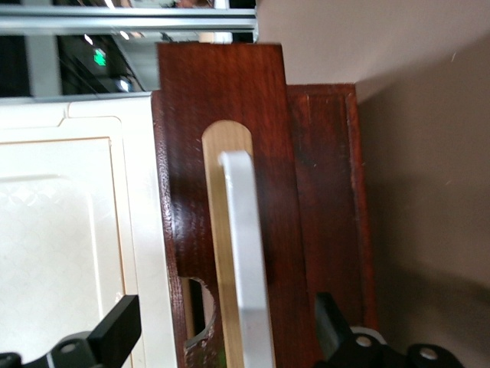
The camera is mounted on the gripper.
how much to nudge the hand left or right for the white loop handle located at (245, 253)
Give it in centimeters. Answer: Best guess: 1.1 cm to the right.
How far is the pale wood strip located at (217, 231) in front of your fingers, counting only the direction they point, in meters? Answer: Approximately 0.009 m.
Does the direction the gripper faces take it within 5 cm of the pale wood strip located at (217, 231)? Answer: yep
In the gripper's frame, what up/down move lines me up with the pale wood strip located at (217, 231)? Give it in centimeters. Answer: Go 2.7 cm up.
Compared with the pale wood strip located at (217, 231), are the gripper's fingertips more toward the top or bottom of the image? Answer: The gripper's fingertips are nearer the bottom of the image than the pale wood strip located at (217, 231).
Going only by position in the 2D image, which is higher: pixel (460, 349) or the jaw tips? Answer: In the 2D image, the jaw tips appear higher than pixel (460, 349).
